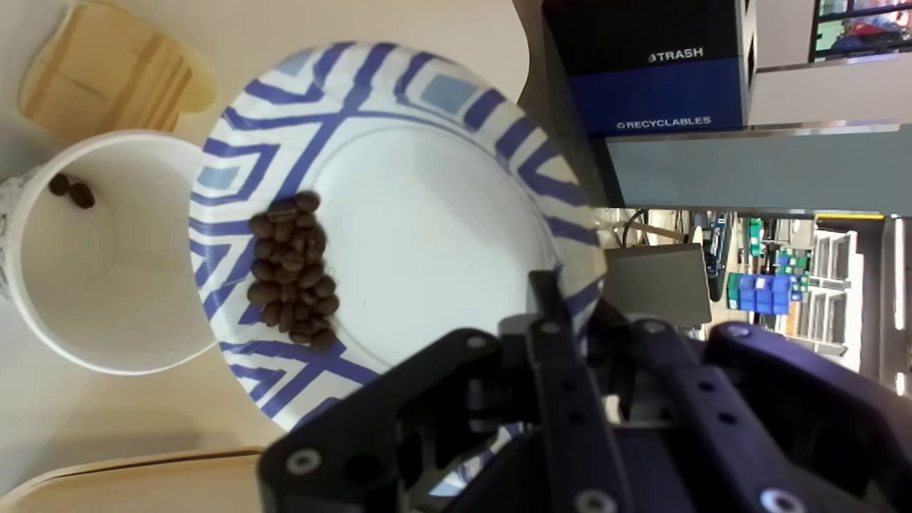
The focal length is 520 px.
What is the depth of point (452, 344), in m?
0.120
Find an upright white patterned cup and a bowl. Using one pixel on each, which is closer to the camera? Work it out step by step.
Upright white patterned cup: at (107, 285), depth ≈ 26.5 cm
Bowl: at (434, 235), depth ≈ 19.8 cm
Compare the depths: 19.8 < 26.5
Closer to the camera: bowl
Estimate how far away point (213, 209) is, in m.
0.191
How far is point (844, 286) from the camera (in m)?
4.841
